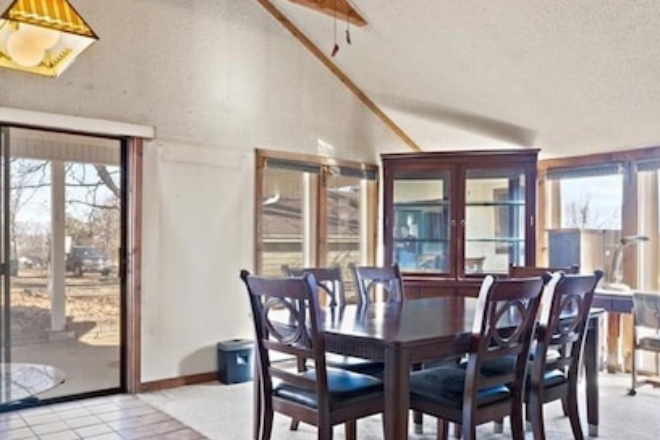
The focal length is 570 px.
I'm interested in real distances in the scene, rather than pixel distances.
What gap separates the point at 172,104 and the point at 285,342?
2557mm

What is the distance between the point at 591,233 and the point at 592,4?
7.26 ft

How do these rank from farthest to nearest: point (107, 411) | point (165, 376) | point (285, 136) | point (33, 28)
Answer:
point (285, 136)
point (165, 376)
point (107, 411)
point (33, 28)

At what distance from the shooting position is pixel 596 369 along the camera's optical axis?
139 inches

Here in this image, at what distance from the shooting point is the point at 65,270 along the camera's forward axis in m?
3.95

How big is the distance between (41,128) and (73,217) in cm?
67

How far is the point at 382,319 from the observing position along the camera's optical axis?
284cm

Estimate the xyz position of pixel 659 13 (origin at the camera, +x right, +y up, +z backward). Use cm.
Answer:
(188, 118, -358)

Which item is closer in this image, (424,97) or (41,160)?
(41,160)

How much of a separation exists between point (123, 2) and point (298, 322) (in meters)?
2.96

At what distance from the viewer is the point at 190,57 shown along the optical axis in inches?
177

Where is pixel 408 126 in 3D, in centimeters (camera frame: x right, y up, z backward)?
(76, 92, -587)

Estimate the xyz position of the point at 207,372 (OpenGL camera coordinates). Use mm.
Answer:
(-1000, -1247, -4499)

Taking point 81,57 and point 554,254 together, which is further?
point 554,254

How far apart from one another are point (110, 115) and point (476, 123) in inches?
124

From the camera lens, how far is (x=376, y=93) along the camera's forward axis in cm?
554

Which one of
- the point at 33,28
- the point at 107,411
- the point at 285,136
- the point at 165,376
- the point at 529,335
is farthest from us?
the point at 285,136

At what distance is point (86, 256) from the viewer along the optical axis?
13.3ft

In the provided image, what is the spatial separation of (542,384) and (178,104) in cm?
320

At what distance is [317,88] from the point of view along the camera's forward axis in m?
5.38

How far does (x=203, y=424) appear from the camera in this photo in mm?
3400

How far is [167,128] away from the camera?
434cm

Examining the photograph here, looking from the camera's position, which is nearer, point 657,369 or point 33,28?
point 33,28
